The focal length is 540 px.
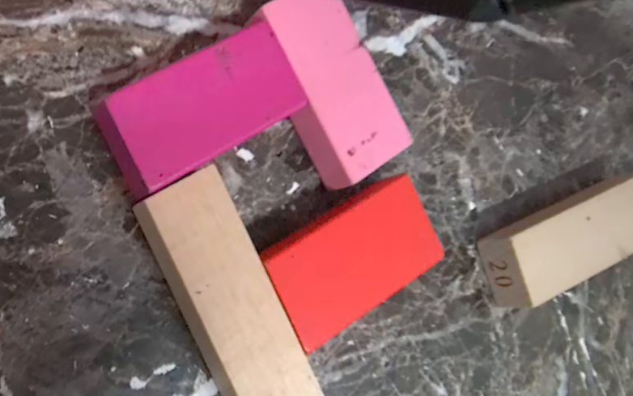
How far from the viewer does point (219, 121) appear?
0.534 feet

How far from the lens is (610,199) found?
9.74 inches

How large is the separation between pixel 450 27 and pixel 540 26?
47 millimetres

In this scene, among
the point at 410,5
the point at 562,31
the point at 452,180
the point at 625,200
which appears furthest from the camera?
the point at 562,31

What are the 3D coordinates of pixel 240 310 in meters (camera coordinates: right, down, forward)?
(-0.022, 0.030, 0.157)

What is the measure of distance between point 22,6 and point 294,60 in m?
0.085

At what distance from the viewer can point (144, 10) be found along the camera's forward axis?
6.70 inches

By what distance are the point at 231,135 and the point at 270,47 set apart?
0.031 m

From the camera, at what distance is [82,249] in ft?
0.484

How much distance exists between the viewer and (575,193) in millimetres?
255

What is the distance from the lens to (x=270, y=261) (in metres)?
0.165

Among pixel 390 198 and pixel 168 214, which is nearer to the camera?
pixel 168 214

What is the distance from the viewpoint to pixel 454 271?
22.2 centimetres

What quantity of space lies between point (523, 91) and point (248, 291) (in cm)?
15.0

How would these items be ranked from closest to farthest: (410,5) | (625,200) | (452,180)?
1. (410,5)
2. (452,180)
3. (625,200)

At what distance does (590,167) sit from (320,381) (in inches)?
5.91

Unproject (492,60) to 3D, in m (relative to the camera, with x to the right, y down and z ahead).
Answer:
(0.064, -0.050, 0.249)

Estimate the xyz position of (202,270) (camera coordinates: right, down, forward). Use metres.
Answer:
(-0.032, 0.019, 0.153)

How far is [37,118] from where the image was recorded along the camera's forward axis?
0.479 feet

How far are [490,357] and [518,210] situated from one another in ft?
0.180

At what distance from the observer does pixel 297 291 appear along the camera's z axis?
16.8 cm

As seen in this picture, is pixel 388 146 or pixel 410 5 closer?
pixel 410 5

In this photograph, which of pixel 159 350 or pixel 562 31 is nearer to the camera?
pixel 159 350
